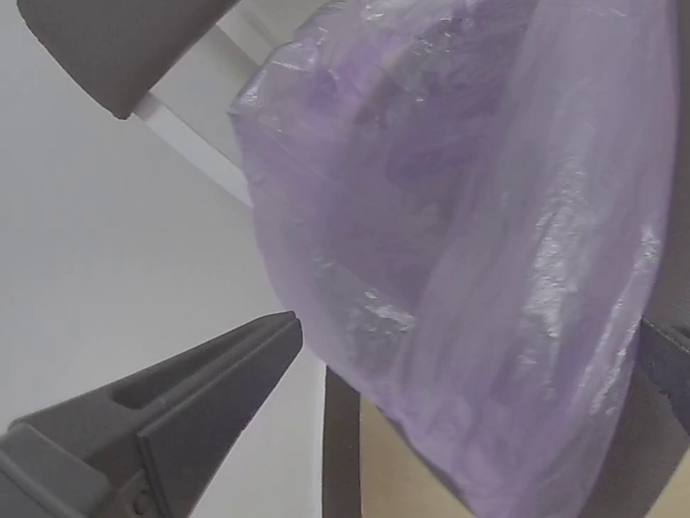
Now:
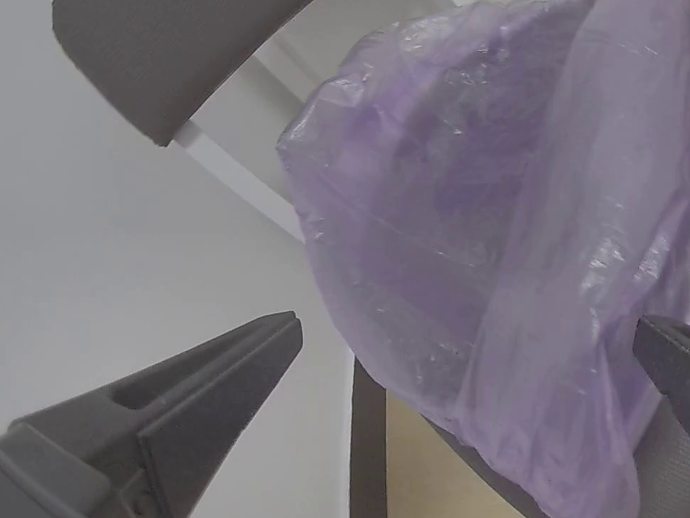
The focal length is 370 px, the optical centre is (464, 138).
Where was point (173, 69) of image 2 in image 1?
[131, 42]
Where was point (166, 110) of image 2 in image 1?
[126, 83]
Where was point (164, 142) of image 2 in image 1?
[123, 115]
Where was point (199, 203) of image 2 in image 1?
[169, 183]
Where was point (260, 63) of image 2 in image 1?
[229, 39]
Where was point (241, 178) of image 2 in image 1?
[201, 153]
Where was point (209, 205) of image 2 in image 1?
[179, 185]
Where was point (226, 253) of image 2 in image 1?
[196, 233]
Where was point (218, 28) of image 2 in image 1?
out of view
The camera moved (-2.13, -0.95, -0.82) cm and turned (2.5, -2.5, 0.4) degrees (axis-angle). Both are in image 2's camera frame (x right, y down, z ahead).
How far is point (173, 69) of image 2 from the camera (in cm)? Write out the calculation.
Same point in image 1: (131, 42)
Lens distortion: too large to triangulate
Depth by eye ≈ 26.4 cm
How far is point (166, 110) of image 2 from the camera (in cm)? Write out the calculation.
Same point in image 1: (126, 83)
Lens distortion: too large to triangulate
Depth by eye ≈ 26.6 cm
